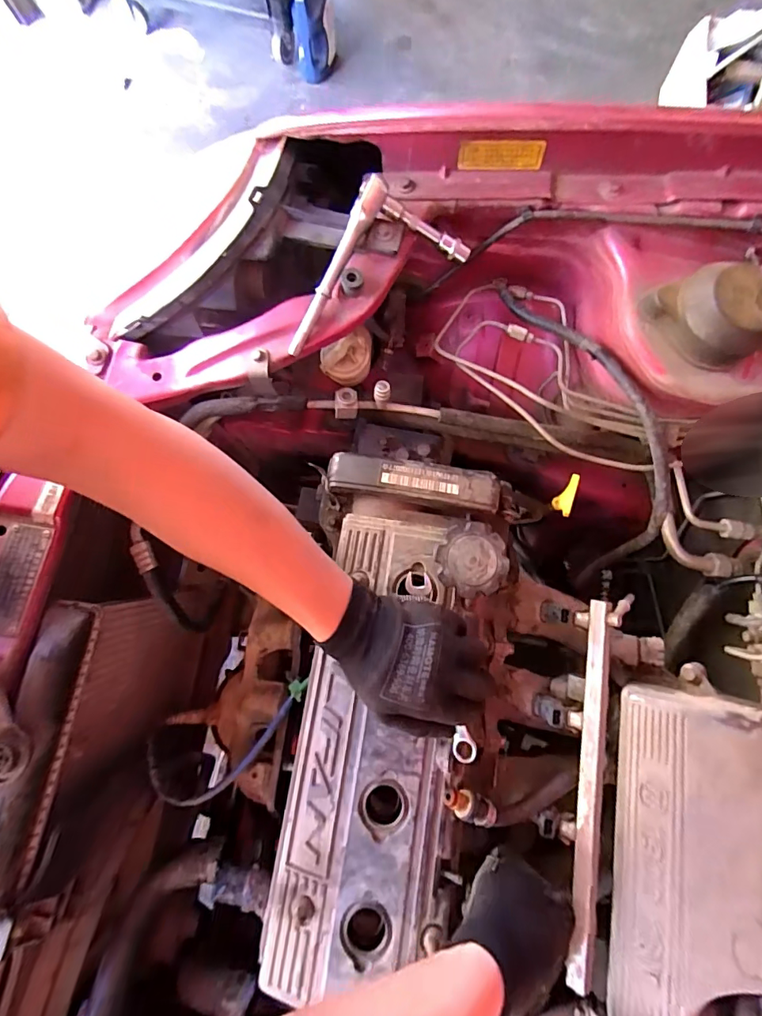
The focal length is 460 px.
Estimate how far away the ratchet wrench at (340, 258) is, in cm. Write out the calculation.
Opposite edges: (380, 174), (298, 356)
True size across the line of sight ≈ 18.1 cm
Size in pixels = √((380 - 298)² + (356 - 174)²) = 200 px
Distance = focal length · true size / size in pixels = 460 · 18.1 / 200 = 41.6 cm
